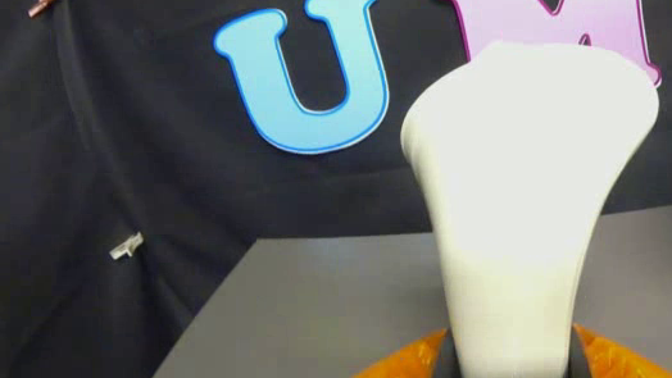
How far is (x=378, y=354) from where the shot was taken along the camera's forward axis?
1.001 feet

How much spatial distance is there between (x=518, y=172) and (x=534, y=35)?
0.601 m

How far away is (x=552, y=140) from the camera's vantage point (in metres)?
0.117

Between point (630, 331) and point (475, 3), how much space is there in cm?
59.6

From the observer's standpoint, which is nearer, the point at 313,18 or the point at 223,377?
the point at 223,377

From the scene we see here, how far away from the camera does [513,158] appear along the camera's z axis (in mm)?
121

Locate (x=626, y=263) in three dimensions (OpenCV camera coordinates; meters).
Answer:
(0.218, 0.073, 0.264)

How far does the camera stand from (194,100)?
842mm

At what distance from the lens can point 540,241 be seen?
0.112 metres

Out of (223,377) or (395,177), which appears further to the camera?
(395,177)

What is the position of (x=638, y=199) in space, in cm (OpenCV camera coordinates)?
(58.1, 3.3, 66.5)

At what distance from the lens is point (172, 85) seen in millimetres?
839

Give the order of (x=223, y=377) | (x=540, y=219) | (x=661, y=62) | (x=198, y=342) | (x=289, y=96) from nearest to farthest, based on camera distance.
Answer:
(x=540, y=219), (x=223, y=377), (x=198, y=342), (x=661, y=62), (x=289, y=96)

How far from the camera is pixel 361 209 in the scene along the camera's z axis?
2.825 feet

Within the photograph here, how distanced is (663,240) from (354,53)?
58.9 cm

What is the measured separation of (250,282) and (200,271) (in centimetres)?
75.3

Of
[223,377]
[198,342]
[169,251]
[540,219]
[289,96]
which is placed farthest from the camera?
[169,251]

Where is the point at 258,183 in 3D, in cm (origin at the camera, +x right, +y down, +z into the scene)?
(-17.0, -1.0, 90.2)

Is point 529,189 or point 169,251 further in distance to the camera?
point 169,251

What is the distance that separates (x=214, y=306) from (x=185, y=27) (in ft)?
2.032

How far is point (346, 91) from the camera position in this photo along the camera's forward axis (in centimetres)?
73.7

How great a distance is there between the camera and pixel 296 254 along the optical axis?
47.3cm

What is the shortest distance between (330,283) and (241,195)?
57.5 cm
